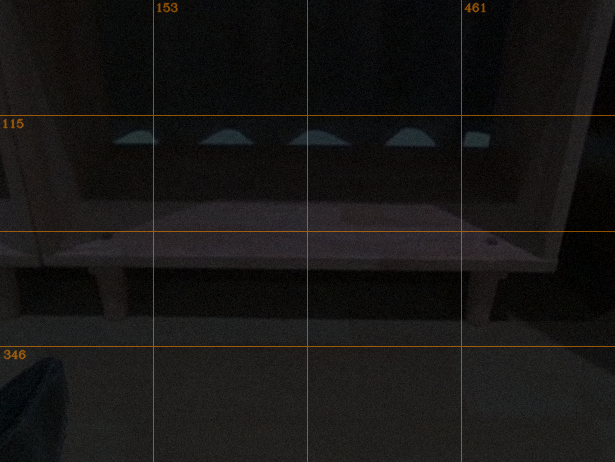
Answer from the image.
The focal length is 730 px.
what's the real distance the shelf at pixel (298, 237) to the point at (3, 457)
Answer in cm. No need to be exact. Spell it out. Eighty-one centimetres
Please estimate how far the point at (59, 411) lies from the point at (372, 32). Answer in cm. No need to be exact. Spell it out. Ninety-three centimetres
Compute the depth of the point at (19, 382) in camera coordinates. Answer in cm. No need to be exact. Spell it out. Nine centimetres
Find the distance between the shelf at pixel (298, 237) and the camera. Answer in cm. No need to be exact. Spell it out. Eighty-nine centimetres
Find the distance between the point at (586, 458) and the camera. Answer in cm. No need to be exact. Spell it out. Seventy-six centimetres
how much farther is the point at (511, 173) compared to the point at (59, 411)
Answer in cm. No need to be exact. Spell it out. Eighty-four centimetres
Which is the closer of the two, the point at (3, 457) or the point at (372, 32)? The point at (3, 457)
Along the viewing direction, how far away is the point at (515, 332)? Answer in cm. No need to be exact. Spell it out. Ninety-two centimetres
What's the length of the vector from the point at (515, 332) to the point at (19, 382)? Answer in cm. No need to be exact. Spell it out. Eighty-eight centimetres
